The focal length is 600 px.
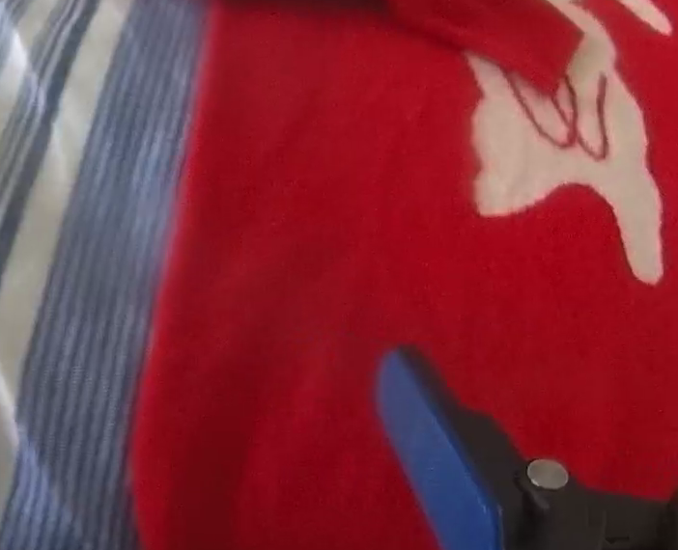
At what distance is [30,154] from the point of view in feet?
0.613

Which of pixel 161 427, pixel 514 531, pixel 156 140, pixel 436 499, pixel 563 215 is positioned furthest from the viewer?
pixel 563 215

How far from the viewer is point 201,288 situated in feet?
0.636

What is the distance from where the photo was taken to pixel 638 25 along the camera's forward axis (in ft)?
0.993

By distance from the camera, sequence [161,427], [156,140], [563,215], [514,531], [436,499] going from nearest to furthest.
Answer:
[514,531] → [436,499] → [161,427] → [156,140] → [563,215]

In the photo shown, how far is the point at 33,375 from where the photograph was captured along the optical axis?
0.166 m

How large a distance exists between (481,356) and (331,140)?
97 millimetres

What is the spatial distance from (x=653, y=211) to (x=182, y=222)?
213 millimetres

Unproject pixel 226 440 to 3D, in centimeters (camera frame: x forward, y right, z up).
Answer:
(18.2, -3.3, -5.3)

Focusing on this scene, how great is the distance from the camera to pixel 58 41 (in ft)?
0.668

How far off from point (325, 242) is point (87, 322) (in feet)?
0.280

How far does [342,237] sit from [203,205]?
0.165 feet

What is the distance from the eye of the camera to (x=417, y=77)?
0.778 ft

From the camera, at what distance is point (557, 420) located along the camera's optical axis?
0.705 feet

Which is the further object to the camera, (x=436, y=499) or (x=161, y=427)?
(x=161, y=427)

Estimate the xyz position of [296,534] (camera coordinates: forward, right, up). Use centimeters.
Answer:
(18.1, -0.9, -8.4)

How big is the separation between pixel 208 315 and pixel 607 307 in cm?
16.3

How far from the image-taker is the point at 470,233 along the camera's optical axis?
0.227m

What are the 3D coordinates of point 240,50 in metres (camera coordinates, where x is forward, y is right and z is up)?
(0.221, -0.037, 0.088)

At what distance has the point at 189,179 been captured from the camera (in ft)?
0.669

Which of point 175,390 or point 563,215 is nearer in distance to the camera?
point 175,390

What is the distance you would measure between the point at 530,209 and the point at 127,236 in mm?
159
